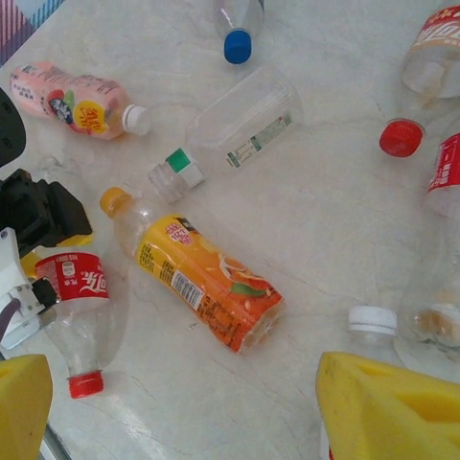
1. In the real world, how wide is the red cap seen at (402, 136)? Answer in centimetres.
Just about 3.0 centimetres.
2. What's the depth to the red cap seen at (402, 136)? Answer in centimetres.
I'd say 31.0 centimetres.
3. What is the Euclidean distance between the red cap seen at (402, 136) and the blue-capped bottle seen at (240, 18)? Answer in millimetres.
roughly 220 millimetres
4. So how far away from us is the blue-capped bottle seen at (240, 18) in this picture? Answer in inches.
That's 16.2 inches.
